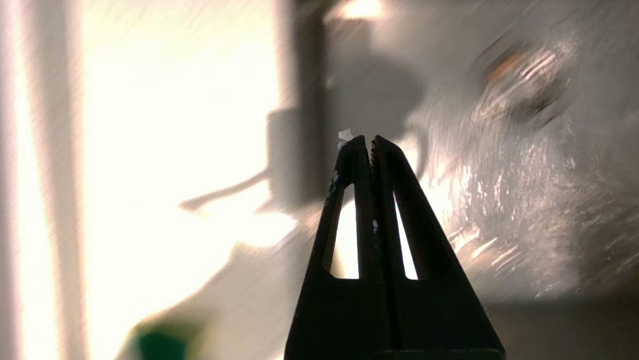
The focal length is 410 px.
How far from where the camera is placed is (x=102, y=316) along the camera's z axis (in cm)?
32.4

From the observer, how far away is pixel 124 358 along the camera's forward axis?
13.28 inches

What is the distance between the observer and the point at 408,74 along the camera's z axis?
48.6 cm

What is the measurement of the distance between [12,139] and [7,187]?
0.031 meters

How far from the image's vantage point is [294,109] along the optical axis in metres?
0.314

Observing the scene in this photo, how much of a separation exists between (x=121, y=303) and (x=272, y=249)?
0.131 m

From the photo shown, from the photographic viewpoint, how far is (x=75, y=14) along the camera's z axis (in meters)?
0.309

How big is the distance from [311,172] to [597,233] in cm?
38.7

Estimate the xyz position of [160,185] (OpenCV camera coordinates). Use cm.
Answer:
(-12.4, 0.4, 32.3)

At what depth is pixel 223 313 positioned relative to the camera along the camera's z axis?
329 millimetres

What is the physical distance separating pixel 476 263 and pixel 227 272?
32.0cm

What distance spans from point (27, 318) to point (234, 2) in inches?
10.23

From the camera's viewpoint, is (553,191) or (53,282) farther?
(553,191)

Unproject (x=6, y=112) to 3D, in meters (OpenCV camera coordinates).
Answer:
(-0.201, -0.044, 0.267)

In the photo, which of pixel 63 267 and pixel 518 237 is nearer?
pixel 63 267

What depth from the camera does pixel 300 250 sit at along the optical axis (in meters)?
0.319

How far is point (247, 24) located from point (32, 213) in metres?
0.198

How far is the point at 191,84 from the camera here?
31.6cm

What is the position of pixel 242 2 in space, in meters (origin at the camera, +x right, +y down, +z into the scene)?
(-0.058, -0.135, 0.308)

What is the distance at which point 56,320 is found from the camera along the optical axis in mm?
290

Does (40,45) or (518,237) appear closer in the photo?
(40,45)
